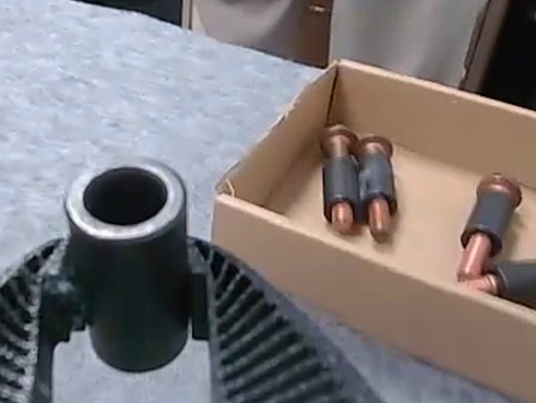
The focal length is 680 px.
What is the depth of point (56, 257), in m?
0.119
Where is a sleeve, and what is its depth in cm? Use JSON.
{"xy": [126, 239], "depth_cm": 10.4}
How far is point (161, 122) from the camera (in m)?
0.403
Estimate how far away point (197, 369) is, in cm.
25.9
